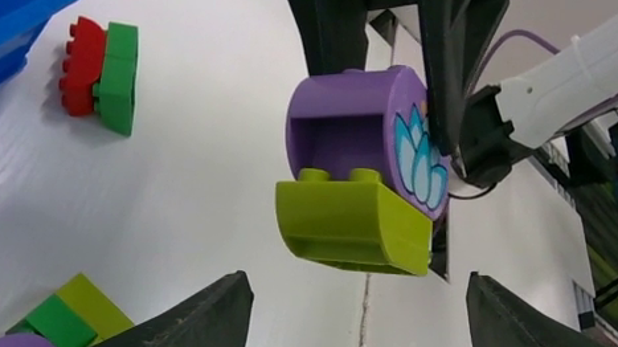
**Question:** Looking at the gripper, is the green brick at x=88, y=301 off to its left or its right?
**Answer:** left

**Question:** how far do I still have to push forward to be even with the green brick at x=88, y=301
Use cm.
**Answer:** 7.1 cm

